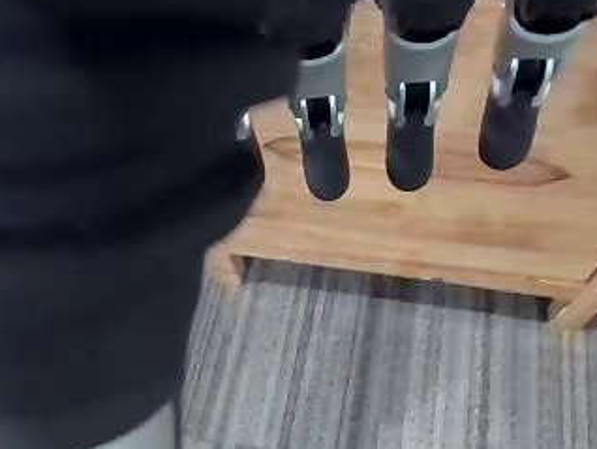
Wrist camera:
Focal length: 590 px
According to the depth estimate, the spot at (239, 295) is 775 millimetres from the camera.
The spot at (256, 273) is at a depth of 789 millimetres.
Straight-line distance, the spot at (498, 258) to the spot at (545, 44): 543 millimetres.
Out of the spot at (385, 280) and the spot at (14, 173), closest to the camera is the spot at (14, 173).
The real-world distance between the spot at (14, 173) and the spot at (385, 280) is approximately 738 millimetres.
